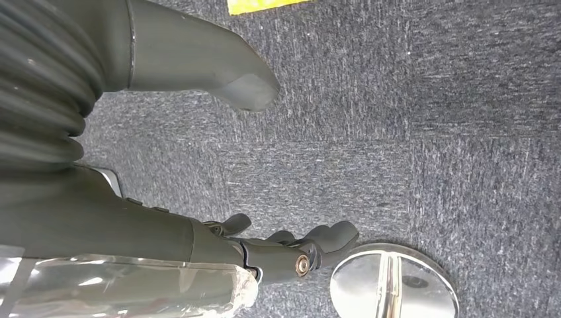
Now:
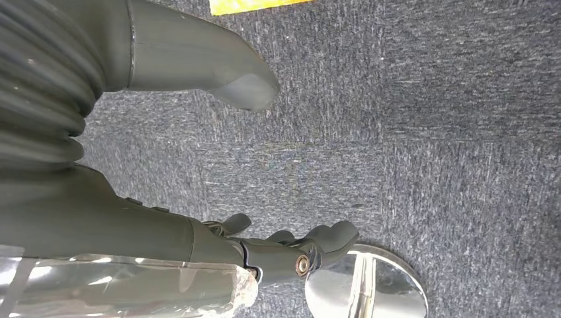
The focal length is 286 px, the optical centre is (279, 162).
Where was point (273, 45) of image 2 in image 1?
[294, 43]
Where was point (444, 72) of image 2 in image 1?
[477, 65]
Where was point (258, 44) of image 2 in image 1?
[278, 42]
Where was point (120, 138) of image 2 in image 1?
[141, 140]
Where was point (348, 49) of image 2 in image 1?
[372, 44]
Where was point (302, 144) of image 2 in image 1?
[324, 143]
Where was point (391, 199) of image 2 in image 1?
[418, 198]
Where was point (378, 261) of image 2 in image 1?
[405, 260]
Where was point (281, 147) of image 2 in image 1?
[303, 146]
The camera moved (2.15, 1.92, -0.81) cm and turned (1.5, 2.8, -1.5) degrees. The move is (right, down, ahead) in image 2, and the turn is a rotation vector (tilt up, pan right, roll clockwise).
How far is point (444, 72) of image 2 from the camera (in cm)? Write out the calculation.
Same point in image 1: (477, 65)
Lens distortion: small
With the camera's turn undone = (477, 65) rotated by (-1.5, -2.8, 1.5) degrees = (458, 81)
Parallax in x = 458 - 444 = 14 px
Pixels from centre = 458 - 279 = 179 px
Depth = (focal length * move right - pixels from centre * move ahead) / parallax = (286 * 2.15 - 179 * (-0.81)) / 14 = (614.9 - (-144.99)) / 14 = 759.89 / 14 = 54.3 cm
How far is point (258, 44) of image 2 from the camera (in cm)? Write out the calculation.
Same point in image 1: (278, 42)
Lens distortion: small
With the camera's turn undone = (278, 42) rotated by (-1.5, -2.8, 1.5) degrees = (267, 50)
Parallax in x = 267 - 258 = 9 px, too small to triangulate
Depth ~ 65.3 cm
